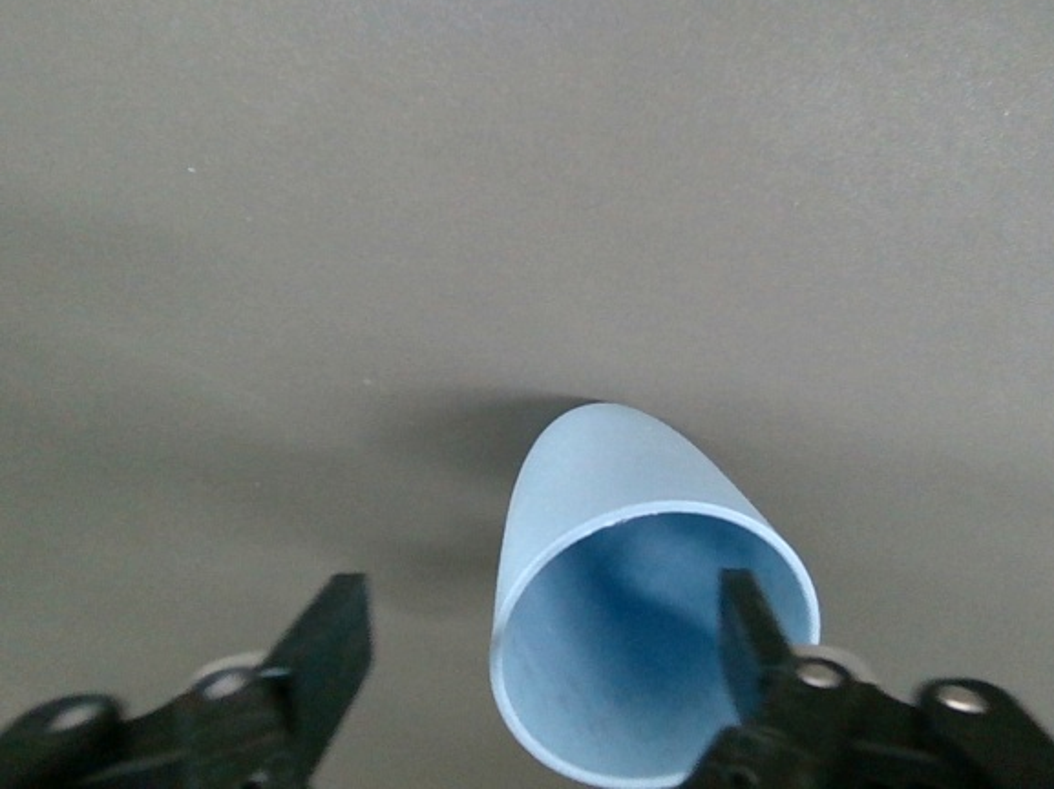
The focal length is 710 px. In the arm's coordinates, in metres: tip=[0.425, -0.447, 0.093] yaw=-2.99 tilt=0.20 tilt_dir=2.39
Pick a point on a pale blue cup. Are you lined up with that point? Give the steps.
Pale blue cup: pixel (654, 693)
Where the gripper would land: (527, 463)
Offset right in the image ≈ 0.030 m
Offset up in the image ≈ -0.035 m
Image right, in the arm's axes = (cos(yaw), sin(yaw)) = (cos(-2.99), sin(-2.99)) = (-0.989, -0.151)
Image up, in the arm's axes = (-sin(yaw), cos(yaw)) = (0.151, -0.989)
Move = offset right × image right + offset up × image up = 0.030 × (-0.989, -0.151) + (-0.035) × (0.151, -0.989) = (-0.035, 0.030) m
Goal = tip + move = (0.425, -0.447) + (-0.035, 0.030) = (0.390, -0.417) m
Length of the move = √((-0.035)² + 0.030²) = 0.046 m
Lined up (within 0.02 m)? 0.046 ≥ 0.02, so no
